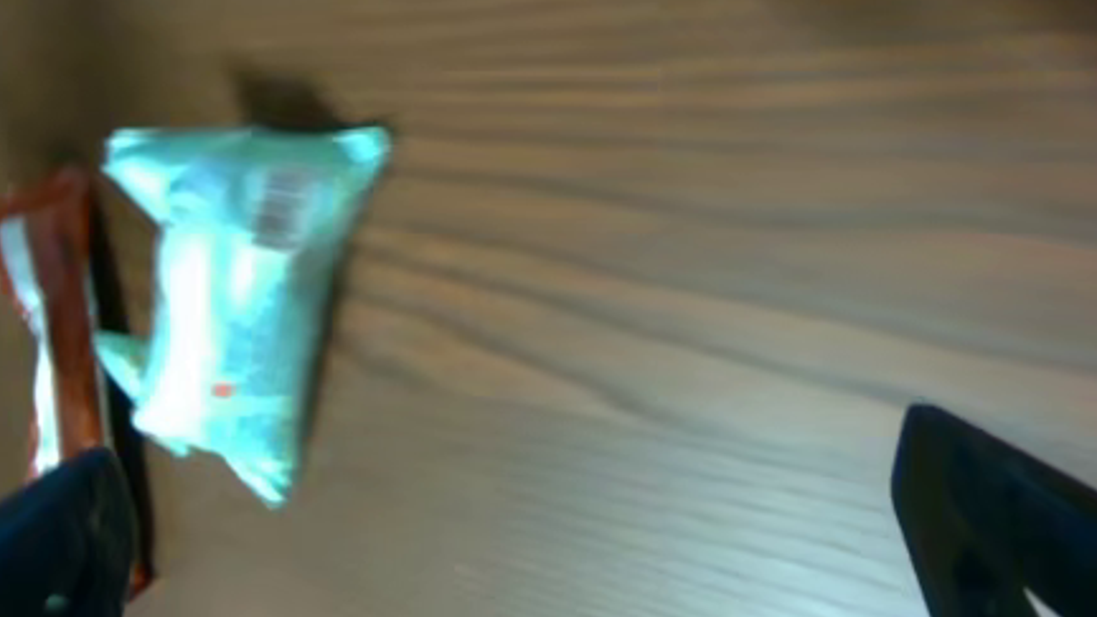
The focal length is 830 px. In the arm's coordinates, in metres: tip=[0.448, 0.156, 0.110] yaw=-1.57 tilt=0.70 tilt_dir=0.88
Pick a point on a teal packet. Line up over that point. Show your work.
Teal packet: at (250, 194)
Going straight down, the gripper lands at: (755, 352)
Gap right in the image ≈ -0.129 m
Gap up in the image ≈ 0.036 m
Image right, in the arm's axes = (cos(yaw), sin(yaw)) = (cos(-1.57), sin(-1.57)) = (0.001, -1.000)
Image up, in the arm's axes = (-sin(yaw), cos(yaw)) = (1.000, 0.001)
Move = gap right * image right + gap up * image up = -0.129 * (0.001, -1.000) + 0.036 * (1.000, 0.001) = (0.036, 0.129) m
New position = tip + move = (0.448, 0.156) + (0.036, 0.129) = (0.484, 0.285) m
Distance to move = sqrt(0.036^2 + 0.129^2) = 0.134 m
Lined up to begin with (within 0.02 m)? 0.134 >= 0.02, so no
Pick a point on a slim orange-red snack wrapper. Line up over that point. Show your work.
Slim orange-red snack wrapper: at (24, 229)
Going straight down, the gripper lands at: (755, 352)
Gap right in the image ≈ -0.263 m
Gap up in the image ≈ 0.023 m
Image right, in the arm's axes = (cos(yaw), sin(yaw)) = (cos(-1.57), sin(-1.57)) = (0.001, -1.000)
Image up, in the arm's axes = (-sin(yaw), cos(yaw)) = (1.000, 0.001)
Move = gap right * image right + gap up * image up = -0.263 * (0.001, -1.000) + 0.023 * (1.000, 0.001) = (0.023, 0.263) m
New position = tip + move = (0.448, 0.156) + (0.023, 0.263) = (0.471, 0.419) m
Distance to move = sqrt(0.023^2 + 0.263^2) = 0.264 m
Lined up to begin with (within 0.02 m)? 0.264 >= 0.02, so no
